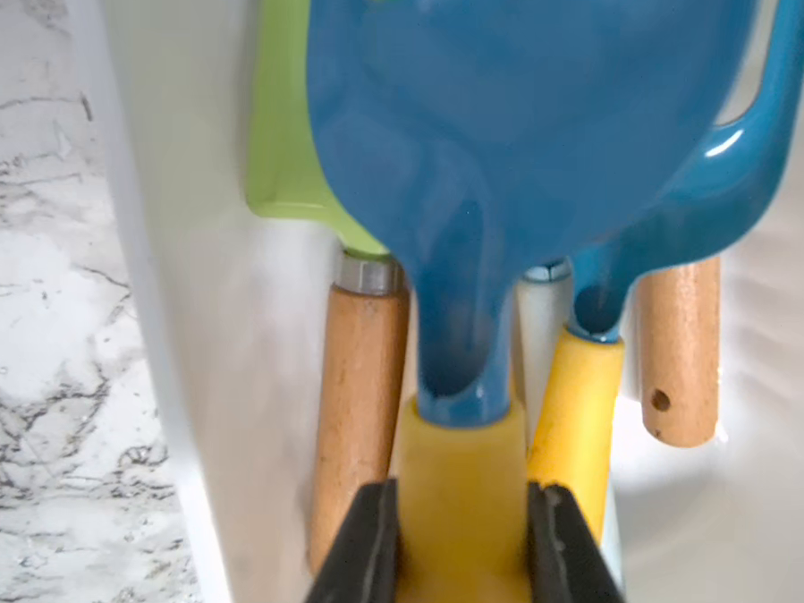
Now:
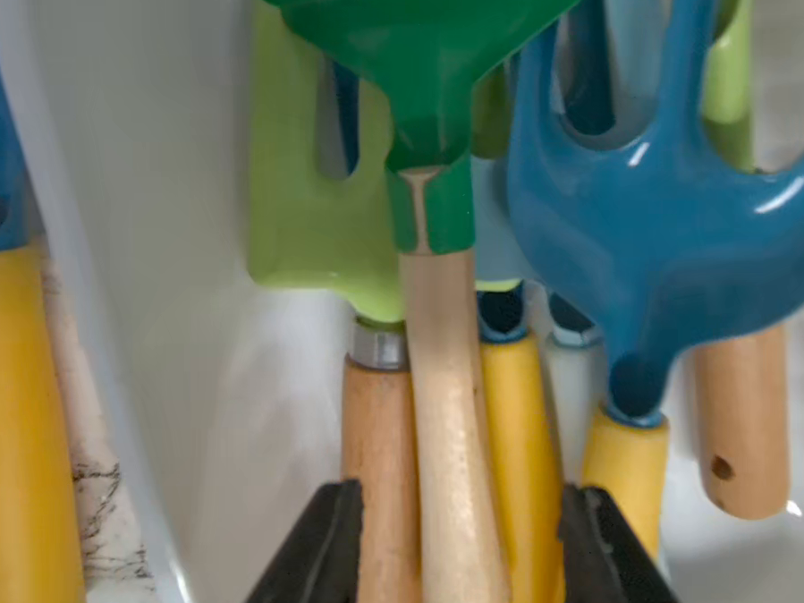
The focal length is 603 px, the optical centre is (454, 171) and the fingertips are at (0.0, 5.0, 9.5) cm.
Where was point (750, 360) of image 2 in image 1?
[690, 300]
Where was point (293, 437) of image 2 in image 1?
[276, 360]
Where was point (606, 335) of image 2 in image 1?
[574, 268]
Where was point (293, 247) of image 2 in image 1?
[289, 180]
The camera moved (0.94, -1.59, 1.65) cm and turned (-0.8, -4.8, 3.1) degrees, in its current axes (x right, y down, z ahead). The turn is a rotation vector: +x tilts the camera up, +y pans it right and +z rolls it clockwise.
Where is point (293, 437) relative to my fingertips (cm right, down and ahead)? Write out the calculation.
Match in image 1: (276, 360)
Lens distortion: small
Without the rotation = (276, 360) rotated by (0.8, 4.8, -3.1) degrees = (340, 355)
Disparity in y = 355 − 437 = -82 px
Pixels from centre = 355 − 171 = 184 px
Depth = (focal length × move down − pixels from centre × move ahead) / disparity = (603 × (-1.59) − 184 × 1.65) / (-82) = (-958.77 − 303.6) / (-82) = -1262.37 / (-82) = 15.4 cm
Right of the camera ≈ -4.1 cm
Down from the camera ≈ 6.4 cm
From the fingertips = (right, down, depth) − fingertips = (-4.1, 6.4, 15.4) − (0.0, 5.0, 9.5) = (-4.1, 1.4, 5.9) cm
Between the fingers? no
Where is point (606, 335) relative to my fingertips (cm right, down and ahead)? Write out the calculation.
Match in image 1: (574, 268)
Lens distortion: small
Without the rotation = (574, 268) rotated by (0.8, 4.8, -3.1) degrees = (632, 253)
Disparity in y = 253 − 335 = -82 px
Pixels from centre = 253 − 171 = 82 px
Depth = (focal length × move down − pixels from centre × move ahead) / disparity = (603 × (-1.59) − 82 × 1.65) / (-82) = (-958.77 − 135.3) / (-82) = -1094.07 / (-82) = 13.3 cm
Right of the camera ≈ 3.4 cm
Down from the camera ≈ 3.4 cm
From the fingertips = (right, down, depth) − fingertips = (3.4, 3.4, 13.3) − (0.0, 5.0, 9.5) = (3.4, -1.6, 3.8) cm
Between the fingers? no
